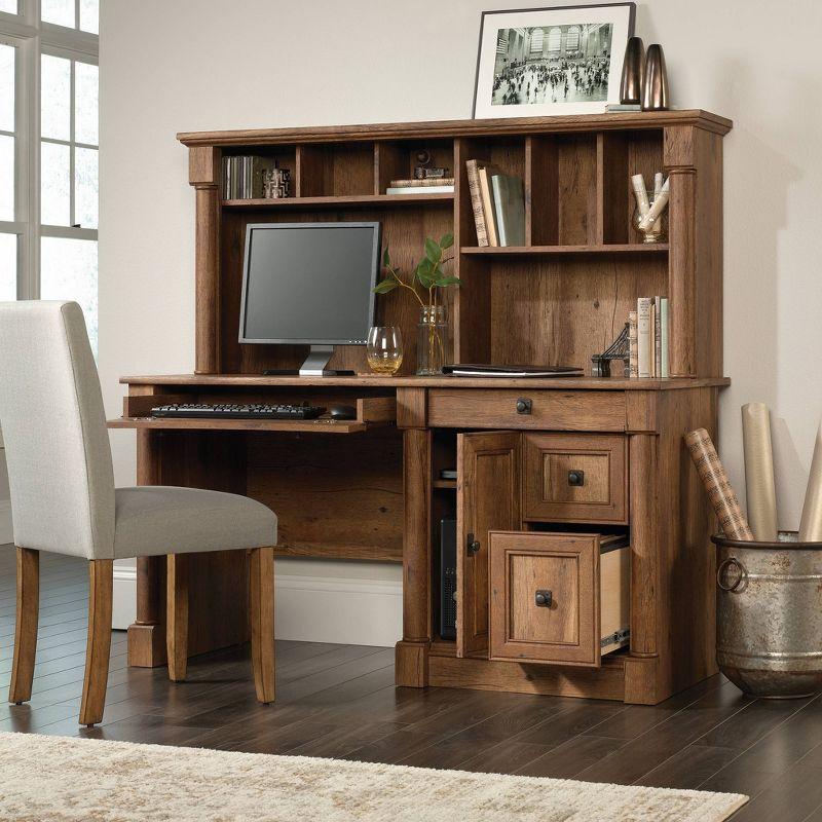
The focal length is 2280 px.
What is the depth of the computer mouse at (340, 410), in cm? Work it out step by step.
Edge pixels: (329, 411), (356, 411)
Actual size ≈ 7.0 cm
Size in the image = 356 - 329 = 27 px
Distance = focal length * actual size / size in the image = 2280 * 7.0 / 27 = 591.1 cm
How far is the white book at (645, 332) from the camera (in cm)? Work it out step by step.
Edge pixels: (644, 297), (644, 378)
Actual size ≈ 21.5 cm
Size in the image = 378 - 297 = 81 px
Distance = focal length * actual size / size in the image = 2280 * 21.5 / 81 = 605.2 cm
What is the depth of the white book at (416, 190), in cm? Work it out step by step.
Edge pixels: (386, 191), (454, 189)
Actual size ≈ 19.6 cm
Size in the image = sqrt((454 - 386)^2 + (191 - 189)^2) = 68 px
Distance = focal length * actual size / size in the image = 2280 * 19.6 / 68 = 657.2 cm
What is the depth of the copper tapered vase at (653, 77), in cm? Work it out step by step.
Edge pixels: (655, 43), (655, 110)
Actual size ≈ 18.1 cm
Size in the image = 110 - 43 = 67 px
Distance = focal length * actual size / size in the image = 2280 * 18.1 / 67 = 615.9 cm
